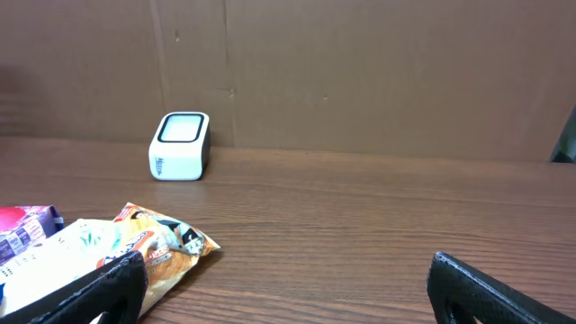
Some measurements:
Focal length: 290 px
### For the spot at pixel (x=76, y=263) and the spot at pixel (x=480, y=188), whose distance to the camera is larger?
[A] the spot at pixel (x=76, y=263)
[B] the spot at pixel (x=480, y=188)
B

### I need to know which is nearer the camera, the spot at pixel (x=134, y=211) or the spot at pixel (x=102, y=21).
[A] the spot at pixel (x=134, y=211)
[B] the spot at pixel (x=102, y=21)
A

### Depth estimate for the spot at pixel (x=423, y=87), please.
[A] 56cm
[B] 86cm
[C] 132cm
A

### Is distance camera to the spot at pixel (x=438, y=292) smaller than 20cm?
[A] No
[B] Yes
B

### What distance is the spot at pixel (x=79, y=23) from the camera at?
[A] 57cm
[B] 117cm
A

